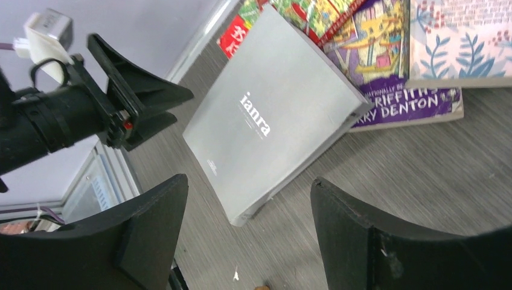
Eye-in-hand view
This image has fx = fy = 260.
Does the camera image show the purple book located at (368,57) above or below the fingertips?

Above.

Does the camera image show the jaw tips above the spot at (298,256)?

Yes.

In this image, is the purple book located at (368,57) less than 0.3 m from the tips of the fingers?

Yes.

